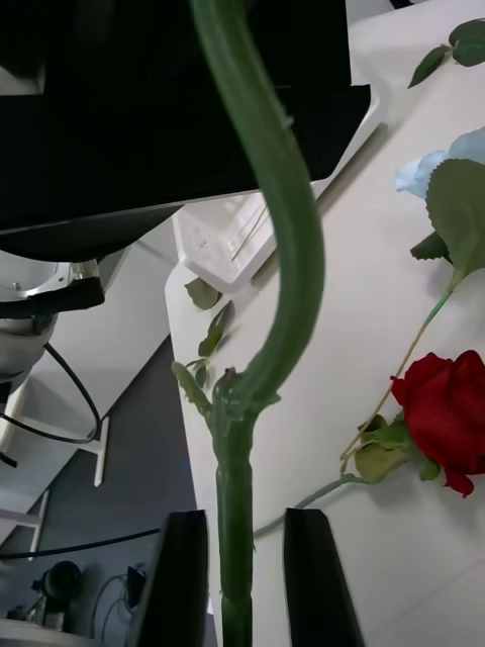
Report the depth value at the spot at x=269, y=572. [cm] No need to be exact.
36
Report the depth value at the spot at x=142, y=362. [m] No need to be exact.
2.93
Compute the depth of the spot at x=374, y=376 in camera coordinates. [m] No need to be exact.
0.37
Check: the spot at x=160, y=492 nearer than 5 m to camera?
yes
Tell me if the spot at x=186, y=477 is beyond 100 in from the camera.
no
